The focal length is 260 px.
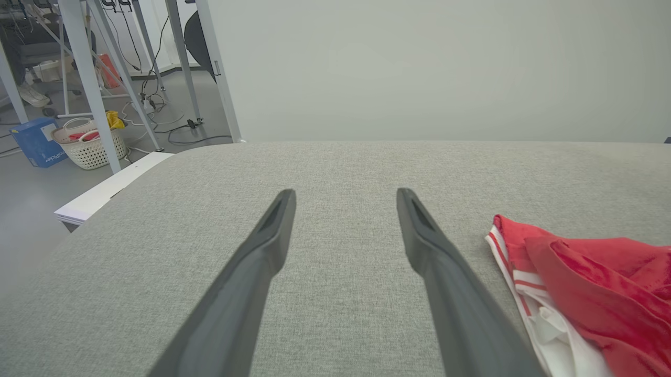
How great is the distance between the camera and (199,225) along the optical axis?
11.06 inches

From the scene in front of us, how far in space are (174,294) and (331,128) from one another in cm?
54.6

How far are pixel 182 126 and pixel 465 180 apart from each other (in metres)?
1.659

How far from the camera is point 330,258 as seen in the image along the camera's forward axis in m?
0.235

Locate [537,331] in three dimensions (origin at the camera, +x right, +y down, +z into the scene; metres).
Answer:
(0.146, 0.110, 0.176)

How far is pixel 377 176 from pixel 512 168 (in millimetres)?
188

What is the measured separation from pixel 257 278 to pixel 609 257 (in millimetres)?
253

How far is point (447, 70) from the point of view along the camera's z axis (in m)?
0.571

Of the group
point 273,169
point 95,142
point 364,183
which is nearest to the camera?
point 364,183

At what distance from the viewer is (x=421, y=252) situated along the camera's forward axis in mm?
80

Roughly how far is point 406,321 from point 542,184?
258 mm

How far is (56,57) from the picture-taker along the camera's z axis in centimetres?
177.1

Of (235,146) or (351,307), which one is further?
(235,146)

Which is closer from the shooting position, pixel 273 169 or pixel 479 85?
pixel 273 169

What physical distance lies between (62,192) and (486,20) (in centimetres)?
163.8

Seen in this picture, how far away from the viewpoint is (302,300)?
204 millimetres

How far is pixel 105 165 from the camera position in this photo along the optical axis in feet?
3.919

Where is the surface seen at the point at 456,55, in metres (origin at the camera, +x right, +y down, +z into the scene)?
(0.266, -0.272, 0.551)

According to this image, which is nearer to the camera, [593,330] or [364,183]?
[593,330]

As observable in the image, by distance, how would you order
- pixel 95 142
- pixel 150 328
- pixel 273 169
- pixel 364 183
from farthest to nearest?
pixel 95 142, pixel 273 169, pixel 364 183, pixel 150 328

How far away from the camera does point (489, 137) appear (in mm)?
644

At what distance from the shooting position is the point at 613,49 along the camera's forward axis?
19.88 inches

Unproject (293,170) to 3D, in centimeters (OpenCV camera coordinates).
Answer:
(-5.9, -1.3, 36.4)
